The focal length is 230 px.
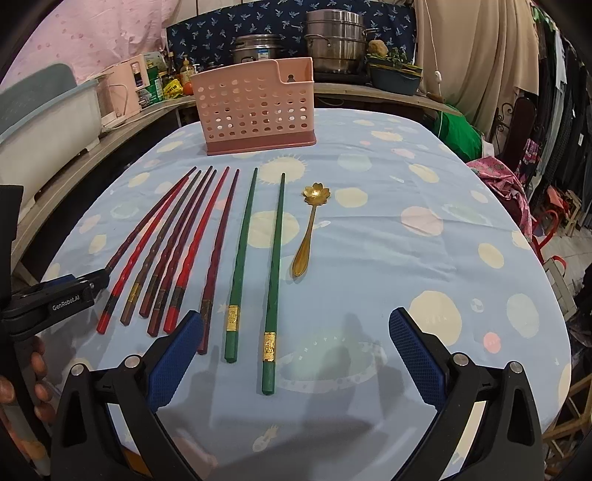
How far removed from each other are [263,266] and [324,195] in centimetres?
10.7

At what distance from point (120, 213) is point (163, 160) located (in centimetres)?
16.1

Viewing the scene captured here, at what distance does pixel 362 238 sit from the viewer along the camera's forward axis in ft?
0.655

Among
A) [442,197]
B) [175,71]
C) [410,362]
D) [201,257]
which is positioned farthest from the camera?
[175,71]

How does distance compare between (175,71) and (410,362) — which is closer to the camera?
(410,362)

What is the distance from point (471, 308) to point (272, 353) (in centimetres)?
15.7

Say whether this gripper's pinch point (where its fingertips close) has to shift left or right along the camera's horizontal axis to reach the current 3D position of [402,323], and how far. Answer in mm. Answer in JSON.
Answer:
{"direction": "right", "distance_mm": 49}

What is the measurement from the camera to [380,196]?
23.9cm

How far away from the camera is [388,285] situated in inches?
6.47

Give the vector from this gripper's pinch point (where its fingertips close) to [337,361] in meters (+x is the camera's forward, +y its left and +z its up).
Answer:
(0.001, -0.024, -0.034)

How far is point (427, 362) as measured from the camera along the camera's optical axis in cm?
6.9

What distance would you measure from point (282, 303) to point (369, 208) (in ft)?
0.441

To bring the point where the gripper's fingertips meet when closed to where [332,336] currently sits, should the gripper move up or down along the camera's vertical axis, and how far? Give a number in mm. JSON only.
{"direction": "down", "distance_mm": 21}

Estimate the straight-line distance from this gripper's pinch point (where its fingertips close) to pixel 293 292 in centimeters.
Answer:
3.8

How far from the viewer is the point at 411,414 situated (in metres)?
0.100

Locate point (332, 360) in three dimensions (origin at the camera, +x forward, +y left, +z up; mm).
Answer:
(130, -22, -70)

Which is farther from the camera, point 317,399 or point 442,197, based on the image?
point 442,197

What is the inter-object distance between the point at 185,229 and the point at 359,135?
334mm

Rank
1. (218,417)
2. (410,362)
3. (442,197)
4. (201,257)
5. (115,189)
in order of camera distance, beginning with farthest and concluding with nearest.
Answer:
(115,189) > (442,197) > (201,257) > (218,417) > (410,362)

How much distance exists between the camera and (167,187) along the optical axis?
28.7 cm

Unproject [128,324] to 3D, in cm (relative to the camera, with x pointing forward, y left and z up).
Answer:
(14.7, 14.2, -6.3)

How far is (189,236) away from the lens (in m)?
0.214

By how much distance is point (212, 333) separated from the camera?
14.5 cm

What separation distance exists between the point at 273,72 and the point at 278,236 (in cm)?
24.2

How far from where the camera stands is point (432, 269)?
0.171 meters

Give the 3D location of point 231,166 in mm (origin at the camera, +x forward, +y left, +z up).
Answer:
(308, 96, 120)

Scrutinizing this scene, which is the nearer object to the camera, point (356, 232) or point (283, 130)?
point (356, 232)
